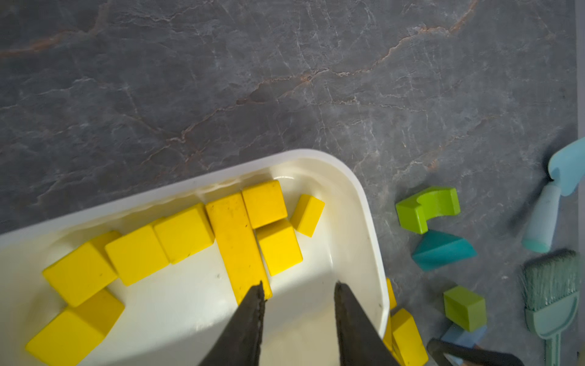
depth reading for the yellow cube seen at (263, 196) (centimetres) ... 16.4
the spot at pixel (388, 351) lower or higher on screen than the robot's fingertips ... lower
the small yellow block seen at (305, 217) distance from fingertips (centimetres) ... 8.2
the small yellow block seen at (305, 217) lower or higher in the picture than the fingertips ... higher
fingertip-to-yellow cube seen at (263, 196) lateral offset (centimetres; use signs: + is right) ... -2.5
